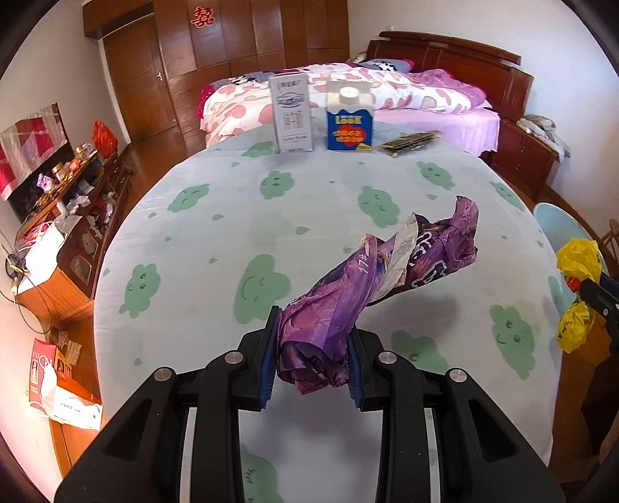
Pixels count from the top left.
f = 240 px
1. How far back from the lens is the cloud-print bench at (217, 232)?
(A) 24.0 centimeters
(B) 38.5 centimeters
(A)
2. Looking at this photo, is the crumpled purple wrapper at (383, 271) or pixel (373, 218) farther from where the picture was taken?
(A) pixel (373, 218)
(B) the crumpled purple wrapper at (383, 271)
(A)
3. How much further from the lens than pixel (433, 353) is pixel (153, 260)?
(A) 7.8 centimeters
(B) 12.1 centimeters
(A)
4. checking depth order, pixel (261, 149) or pixel (437, 269) nearer the camera?
(A) pixel (437, 269)
(B) pixel (261, 149)
(A)
5. Distance of the crumpled purple wrapper at (383, 271) relative to the cloud-print bench at (217, 232)?
(A) 18.9 centimeters
(B) 12.0 centimeters
(C) 4.8 centimeters
(D) 7.6 centimeters
(A)
6. So how far away from us is pixel (394, 82) in this picture?
(A) 151.5 centimeters
(B) 97.2 centimeters
(B)
7. Could you estimate how far pixel (122, 145) is from the camera?
(A) 422.3 centimeters
(B) 716.7 centimeters
(C) 1216.3 centimeters
(D) 248.9 centimeters
(D)
